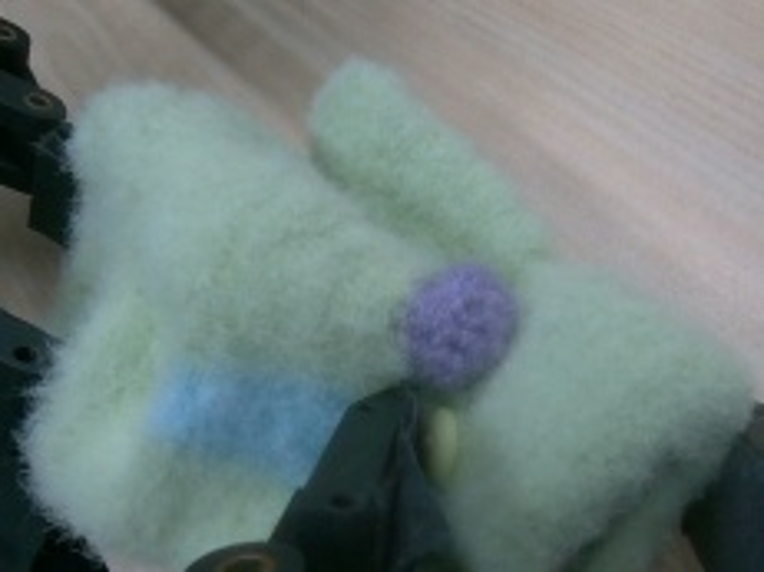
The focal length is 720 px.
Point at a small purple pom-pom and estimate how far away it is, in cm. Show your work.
Position in the image: (461, 309)
Opposite edges: (412, 360), (507, 288)
Size in the image = sqrt((507 - 412)**2 + (360 - 288)**2) = 119 px
Actual size ~ 1.6 cm
Depth = focal length * actual size / size in the image = 720 * 1.6 / 119 = 9.7 cm
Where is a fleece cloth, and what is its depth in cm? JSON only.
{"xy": [269, 259], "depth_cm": 10.9}
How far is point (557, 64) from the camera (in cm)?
15.5
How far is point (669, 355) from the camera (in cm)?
8.5
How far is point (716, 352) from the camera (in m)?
0.09
